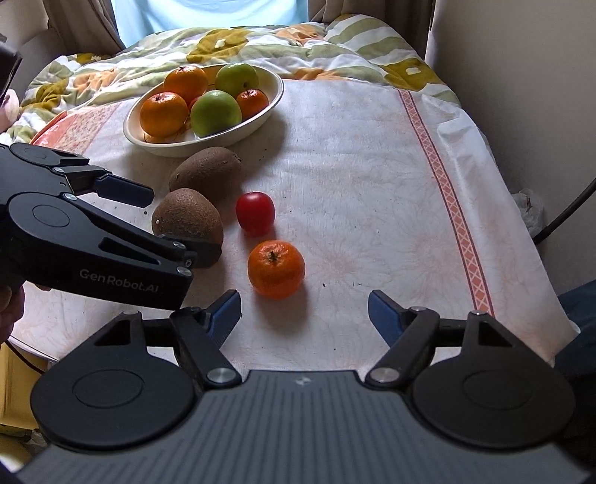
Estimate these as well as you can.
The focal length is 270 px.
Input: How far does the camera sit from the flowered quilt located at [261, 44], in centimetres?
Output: Looks like 76.8 cm.
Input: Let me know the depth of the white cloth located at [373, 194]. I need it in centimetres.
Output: 24.5 cm.
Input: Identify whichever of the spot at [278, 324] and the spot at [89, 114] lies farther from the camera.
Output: The farther one is the spot at [89, 114].
